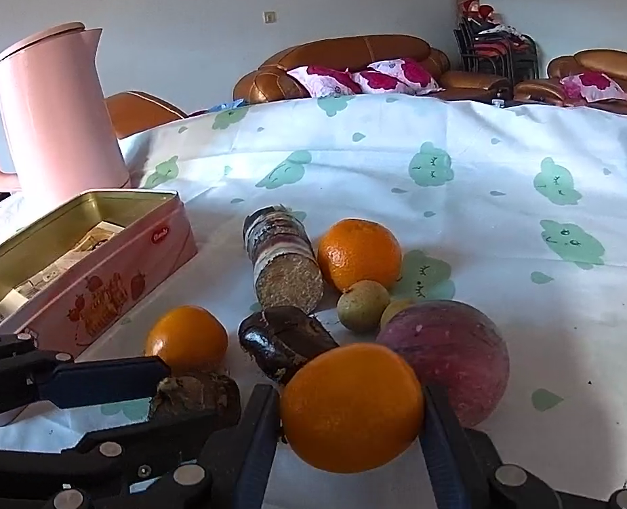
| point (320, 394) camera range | 4 inches. |
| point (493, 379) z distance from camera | 5 inches. |
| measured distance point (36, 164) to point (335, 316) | 16 inches. |
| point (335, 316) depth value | 9 inches. |
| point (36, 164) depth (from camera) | 15 inches. |
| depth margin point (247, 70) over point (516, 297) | 99 inches. |
